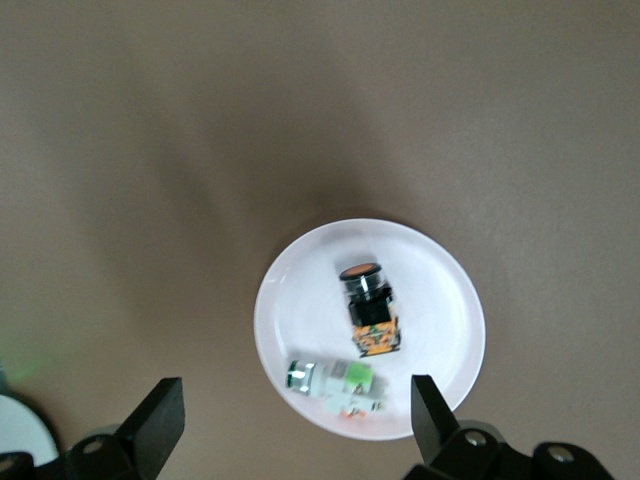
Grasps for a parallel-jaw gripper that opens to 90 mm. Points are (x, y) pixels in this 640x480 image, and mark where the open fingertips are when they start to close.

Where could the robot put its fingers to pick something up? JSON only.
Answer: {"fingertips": [[337, 318], [411, 346]]}

